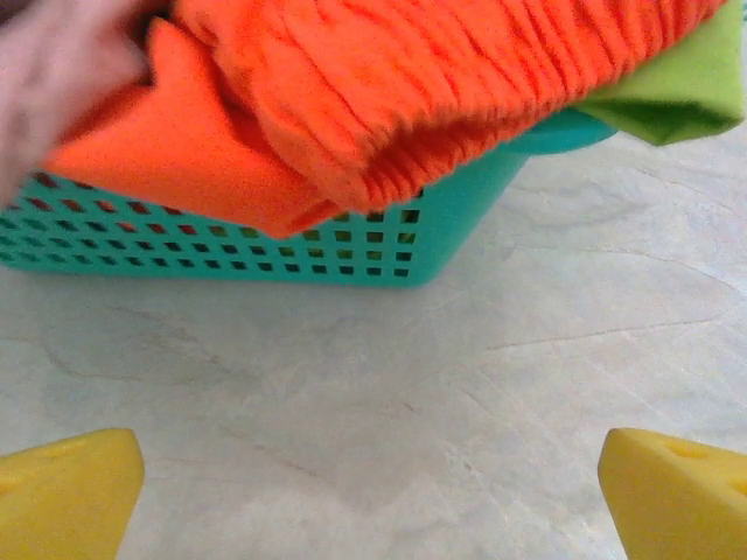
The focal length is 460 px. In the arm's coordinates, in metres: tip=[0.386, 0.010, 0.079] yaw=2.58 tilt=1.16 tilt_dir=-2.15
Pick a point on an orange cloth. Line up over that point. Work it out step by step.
Orange cloth: pixel (292, 113)
Spot straight below the gripper: (364, 527)
Error right in the image ~ -0.013 m
Error up in the image ~ 0.028 m
Image right, in the arm's axes = (cos(yaw), sin(yaw)) = (cos(2.58), sin(2.58)) = (-0.846, 0.533)
Image up, in the arm's axes = (-sin(yaw), cos(yaw)) = (-0.533, -0.846)
Move = error right * image right + error up * image up = -0.013 * (-0.846, 0.533) + 0.028 * (-0.533, -0.846) = (-0.004, -0.031) m
Target = tip + move = (0.386, 0.010) + (-0.004, -0.031) = (0.382, -0.021) m
Length of the move = sqrt((-0.004)**2 + (-0.031)**2) = 0.031 m
Lined up before the move (within 0.02 m)? 0.031 >= 0.02, so no
